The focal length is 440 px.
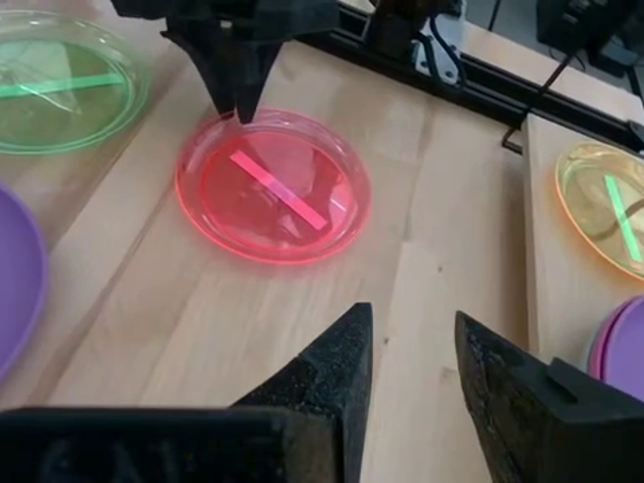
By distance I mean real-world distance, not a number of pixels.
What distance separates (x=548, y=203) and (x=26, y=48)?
1.509ft

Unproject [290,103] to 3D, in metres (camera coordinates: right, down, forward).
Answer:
(-0.029, -0.131, 0.419)

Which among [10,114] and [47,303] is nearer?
[47,303]

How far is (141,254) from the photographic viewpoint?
1.020 feet

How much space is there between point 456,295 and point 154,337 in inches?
8.86

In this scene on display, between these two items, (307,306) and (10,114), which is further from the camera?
(10,114)

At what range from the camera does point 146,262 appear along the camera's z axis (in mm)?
308

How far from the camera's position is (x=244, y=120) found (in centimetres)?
36.8

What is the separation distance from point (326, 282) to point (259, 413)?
29.3 centimetres

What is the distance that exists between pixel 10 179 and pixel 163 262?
4.75 inches

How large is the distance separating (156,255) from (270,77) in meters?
0.217

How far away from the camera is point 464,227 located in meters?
0.387

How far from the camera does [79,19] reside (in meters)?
0.412

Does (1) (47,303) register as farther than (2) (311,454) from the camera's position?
Yes

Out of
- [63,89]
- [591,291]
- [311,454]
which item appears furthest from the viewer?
[63,89]

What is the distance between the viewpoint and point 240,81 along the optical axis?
340 millimetres

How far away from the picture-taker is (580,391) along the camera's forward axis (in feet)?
0.193

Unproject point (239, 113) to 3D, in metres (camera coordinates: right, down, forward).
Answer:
(-0.066, -0.105, 0.364)

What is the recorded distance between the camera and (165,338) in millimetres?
285

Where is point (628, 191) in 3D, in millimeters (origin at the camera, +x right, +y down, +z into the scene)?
(294, -48, 387)

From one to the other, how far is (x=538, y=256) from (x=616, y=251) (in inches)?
3.32

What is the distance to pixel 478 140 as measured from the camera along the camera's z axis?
1.485 feet

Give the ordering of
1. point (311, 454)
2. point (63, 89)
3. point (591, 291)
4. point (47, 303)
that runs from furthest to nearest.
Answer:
point (63, 89) > point (591, 291) > point (47, 303) > point (311, 454)
